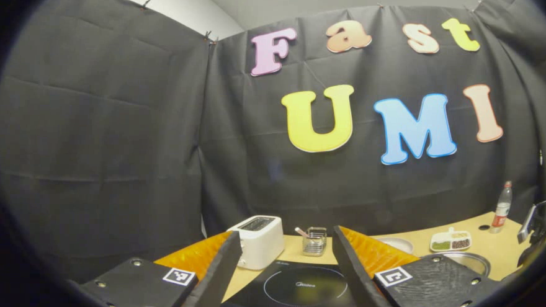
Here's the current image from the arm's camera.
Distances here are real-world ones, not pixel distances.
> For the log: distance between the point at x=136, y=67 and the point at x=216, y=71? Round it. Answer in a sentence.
The Euclidean distance from the point at x=136, y=67 to the point at x=216, y=71 measures 53 centimeters.
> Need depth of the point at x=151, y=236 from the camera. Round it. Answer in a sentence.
The z-distance from the camera to the point at x=151, y=236 is 73 centimeters.
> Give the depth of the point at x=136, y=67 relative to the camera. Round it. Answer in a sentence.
The estimated depth of the point at x=136, y=67 from the camera is 76 centimeters.
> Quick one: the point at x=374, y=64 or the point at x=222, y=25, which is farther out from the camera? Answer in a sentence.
Of the two, the point at x=222, y=25 and the point at x=374, y=64, the farther is the point at x=222, y=25.
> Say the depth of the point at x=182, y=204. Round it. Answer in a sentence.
From where the picture was taken, the point at x=182, y=204 is about 92 centimeters away.
